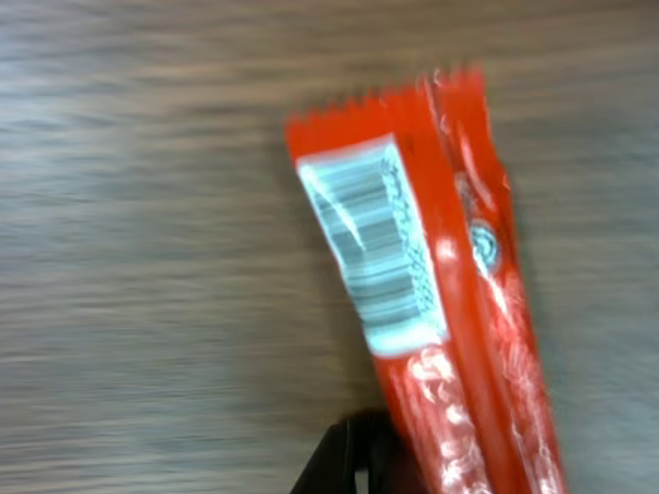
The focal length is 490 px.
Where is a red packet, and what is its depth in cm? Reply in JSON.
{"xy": [402, 174], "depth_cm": 7.3}
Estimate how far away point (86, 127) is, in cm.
7.9
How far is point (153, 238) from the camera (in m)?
0.084
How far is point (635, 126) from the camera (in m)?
0.082
